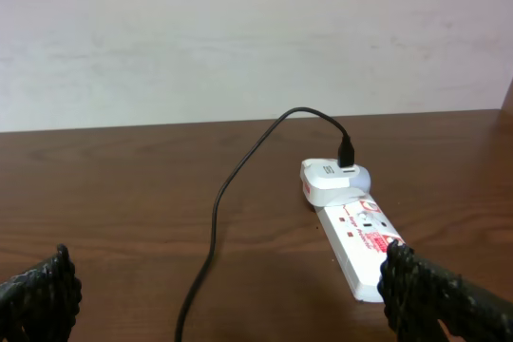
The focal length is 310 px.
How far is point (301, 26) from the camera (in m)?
0.529
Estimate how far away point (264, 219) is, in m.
0.360
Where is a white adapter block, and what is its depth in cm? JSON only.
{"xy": [361, 232], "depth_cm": 29.7}
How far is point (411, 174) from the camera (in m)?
0.425
